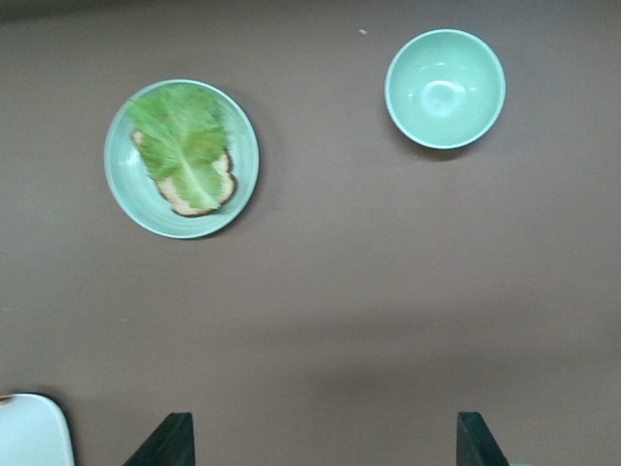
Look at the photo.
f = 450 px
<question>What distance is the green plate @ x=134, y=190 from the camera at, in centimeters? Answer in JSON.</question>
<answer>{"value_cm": 58.4}</answer>
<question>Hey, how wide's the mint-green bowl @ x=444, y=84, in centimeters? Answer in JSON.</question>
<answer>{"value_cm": 13.7}</answer>
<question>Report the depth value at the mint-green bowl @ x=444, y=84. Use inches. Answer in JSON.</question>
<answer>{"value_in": 21.4}</answer>
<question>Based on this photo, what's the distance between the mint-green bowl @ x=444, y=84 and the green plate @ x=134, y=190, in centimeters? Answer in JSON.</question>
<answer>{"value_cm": 41.9}</answer>
